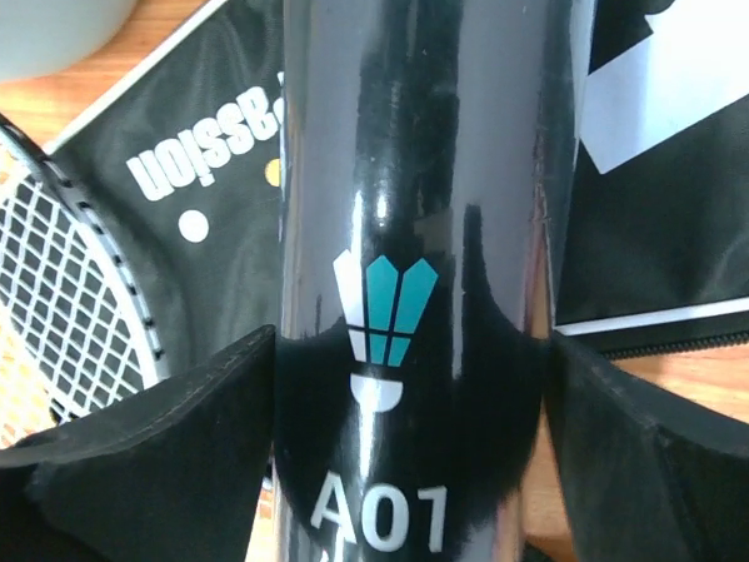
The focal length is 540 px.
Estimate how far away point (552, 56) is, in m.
0.105
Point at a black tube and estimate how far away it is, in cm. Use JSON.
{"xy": [438, 60], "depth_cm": 9.7}
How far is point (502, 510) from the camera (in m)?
0.114
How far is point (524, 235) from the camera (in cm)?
10.8
